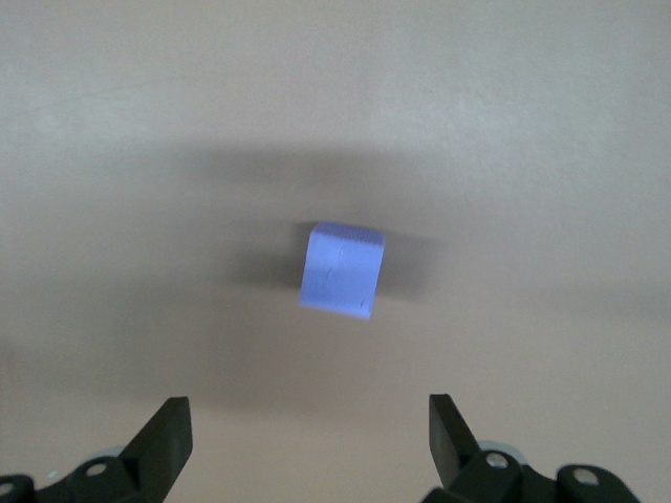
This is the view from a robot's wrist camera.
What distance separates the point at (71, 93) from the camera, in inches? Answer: It's roughly 15 inches from the lens.
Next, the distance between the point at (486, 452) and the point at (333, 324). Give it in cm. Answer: Around 29 centimetres.
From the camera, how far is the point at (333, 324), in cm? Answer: 40 centimetres.
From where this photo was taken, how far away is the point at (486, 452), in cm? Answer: I'd say 11 centimetres.
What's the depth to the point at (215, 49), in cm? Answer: I'd estimate 35 centimetres.
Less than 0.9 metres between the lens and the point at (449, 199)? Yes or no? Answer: Yes.
